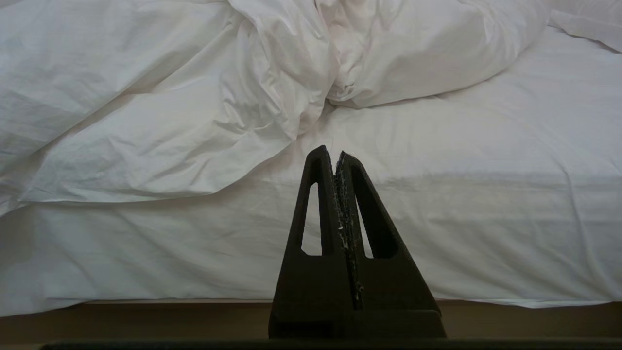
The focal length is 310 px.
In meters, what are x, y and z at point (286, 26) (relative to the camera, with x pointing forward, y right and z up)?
(0.339, -0.026, 0.164)

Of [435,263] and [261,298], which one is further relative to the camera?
[261,298]

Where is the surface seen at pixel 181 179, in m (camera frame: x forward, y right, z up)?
(0.358, -0.147, -0.001)

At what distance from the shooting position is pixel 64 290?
45.6 cm

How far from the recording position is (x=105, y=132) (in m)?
0.364

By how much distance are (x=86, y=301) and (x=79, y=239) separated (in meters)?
0.121

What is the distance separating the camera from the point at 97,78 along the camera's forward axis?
361 millimetres

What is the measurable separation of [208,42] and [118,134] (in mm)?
159

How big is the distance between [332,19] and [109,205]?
14.78 inches

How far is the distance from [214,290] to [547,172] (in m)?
0.473

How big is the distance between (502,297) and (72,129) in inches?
24.74

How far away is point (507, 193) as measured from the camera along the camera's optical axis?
0.381 metres

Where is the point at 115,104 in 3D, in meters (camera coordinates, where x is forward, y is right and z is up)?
(0.380, -0.238, 0.090)

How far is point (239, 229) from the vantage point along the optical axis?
0.412 m

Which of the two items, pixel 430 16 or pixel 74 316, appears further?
pixel 74 316

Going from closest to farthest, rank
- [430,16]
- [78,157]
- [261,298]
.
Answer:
[78,157] → [430,16] → [261,298]

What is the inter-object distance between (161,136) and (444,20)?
1.271ft

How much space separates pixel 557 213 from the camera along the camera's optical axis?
38.7 centimetres

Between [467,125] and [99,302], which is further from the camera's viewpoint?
[99,302]

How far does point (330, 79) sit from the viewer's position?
14.90 inches

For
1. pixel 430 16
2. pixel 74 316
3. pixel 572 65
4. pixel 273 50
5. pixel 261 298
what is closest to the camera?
pixel 273 50

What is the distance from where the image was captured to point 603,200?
37.8 cm

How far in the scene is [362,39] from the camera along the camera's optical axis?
0.413m
